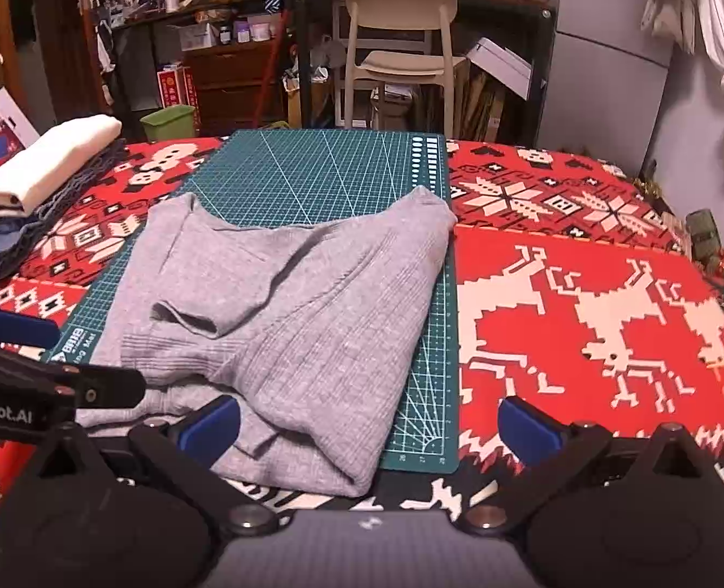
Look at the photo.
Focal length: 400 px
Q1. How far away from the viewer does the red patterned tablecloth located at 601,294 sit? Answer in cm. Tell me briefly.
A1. Depth: 28.0 cm.

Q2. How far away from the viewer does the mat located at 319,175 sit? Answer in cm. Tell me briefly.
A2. Depth: 42.1 cm.

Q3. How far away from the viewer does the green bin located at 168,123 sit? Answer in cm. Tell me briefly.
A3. Depth: 150.1 cm.

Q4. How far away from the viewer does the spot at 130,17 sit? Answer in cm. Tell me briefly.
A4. Depth: 147.5 cm.

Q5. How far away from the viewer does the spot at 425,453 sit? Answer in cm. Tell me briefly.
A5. Depth: 19.3 cm.

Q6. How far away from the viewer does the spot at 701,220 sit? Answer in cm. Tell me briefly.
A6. Depth: 86.1 cm.

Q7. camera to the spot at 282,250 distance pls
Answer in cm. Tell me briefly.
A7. Estimated at 29.9 cm.

